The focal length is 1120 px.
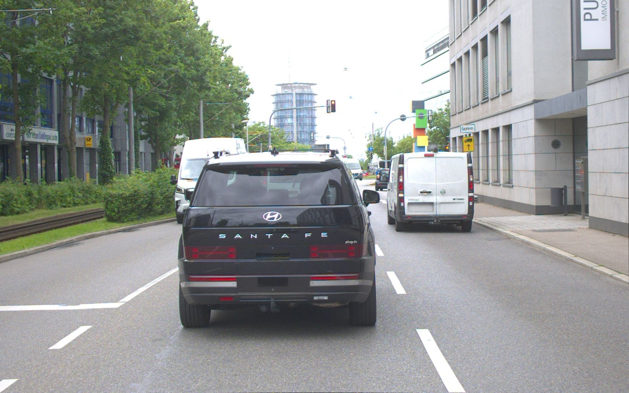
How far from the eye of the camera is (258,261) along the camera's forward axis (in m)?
9.69

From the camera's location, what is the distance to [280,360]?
9.29m

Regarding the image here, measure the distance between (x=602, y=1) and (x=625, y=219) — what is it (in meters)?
4.50

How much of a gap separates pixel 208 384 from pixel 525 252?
44.8ft

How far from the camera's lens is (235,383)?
8181mm

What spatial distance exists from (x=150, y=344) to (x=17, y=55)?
32604mm

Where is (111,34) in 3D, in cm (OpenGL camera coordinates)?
(-890, 693, -4965)

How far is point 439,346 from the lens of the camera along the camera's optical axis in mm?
9731

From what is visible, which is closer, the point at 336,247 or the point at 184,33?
the point at 336,247

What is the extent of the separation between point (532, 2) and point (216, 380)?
2760 cm

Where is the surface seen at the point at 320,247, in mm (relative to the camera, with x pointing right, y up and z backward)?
(70, -469, -9612)

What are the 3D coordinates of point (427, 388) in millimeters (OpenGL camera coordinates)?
(807, -1369, -7907)

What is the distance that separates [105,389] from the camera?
7.99 m

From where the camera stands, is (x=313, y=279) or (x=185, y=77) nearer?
(x=313, y=279)

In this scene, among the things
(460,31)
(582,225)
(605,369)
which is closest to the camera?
(605,369)

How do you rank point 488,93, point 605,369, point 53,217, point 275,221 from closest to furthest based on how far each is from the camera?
1. point 605,369
2. point 275,221
3. point 53,217
4. point 488,93

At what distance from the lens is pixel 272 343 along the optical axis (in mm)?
9895

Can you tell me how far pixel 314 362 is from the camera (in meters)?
9.06

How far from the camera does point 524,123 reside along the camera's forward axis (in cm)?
3577

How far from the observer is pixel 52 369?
8923 mm

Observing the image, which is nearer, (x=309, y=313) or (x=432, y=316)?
(x=309, y=313)

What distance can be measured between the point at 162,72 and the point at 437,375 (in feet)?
191

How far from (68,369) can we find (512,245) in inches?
604
